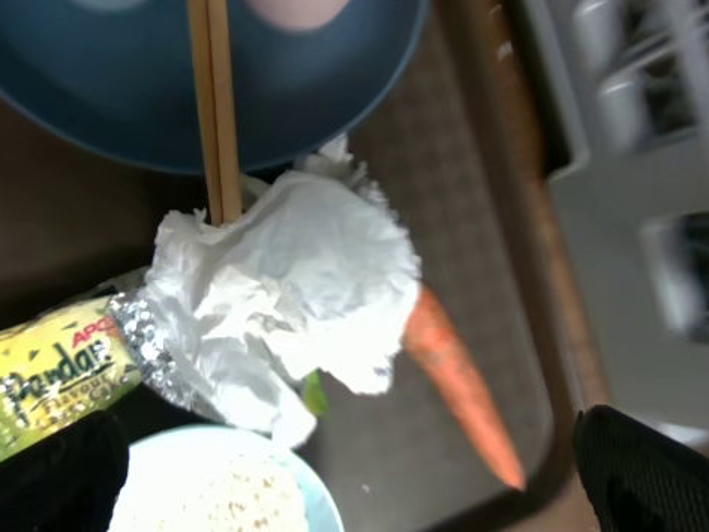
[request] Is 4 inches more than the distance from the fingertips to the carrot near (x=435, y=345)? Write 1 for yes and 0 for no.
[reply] 0
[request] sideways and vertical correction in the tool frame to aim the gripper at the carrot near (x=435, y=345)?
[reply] You'd move 1.7 inches right and 2.7 inches down.
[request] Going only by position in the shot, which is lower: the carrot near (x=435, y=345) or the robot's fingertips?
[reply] The robot's fingertips are lower in the shot.
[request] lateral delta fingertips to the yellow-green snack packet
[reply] 5.1 inches left, more or less.
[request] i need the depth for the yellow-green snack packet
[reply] Depth: 7.5 inches.
